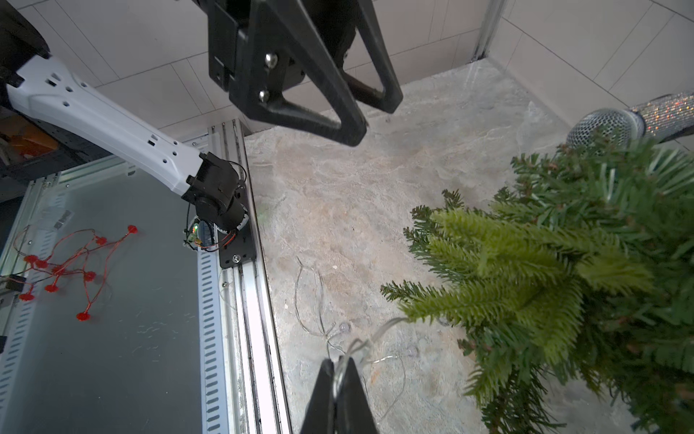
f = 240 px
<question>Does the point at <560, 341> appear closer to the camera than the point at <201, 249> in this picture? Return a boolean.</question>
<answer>True</answer>
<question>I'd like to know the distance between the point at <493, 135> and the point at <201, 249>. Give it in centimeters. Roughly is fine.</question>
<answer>About 71cm apart.</answer>
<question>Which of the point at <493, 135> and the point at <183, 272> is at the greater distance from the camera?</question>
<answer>The point at <493, 135> is farther.</answer>
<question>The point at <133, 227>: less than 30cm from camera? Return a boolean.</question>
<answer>False</answer>
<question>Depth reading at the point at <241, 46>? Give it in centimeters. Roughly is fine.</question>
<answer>Estimated at 14cm.</answer>
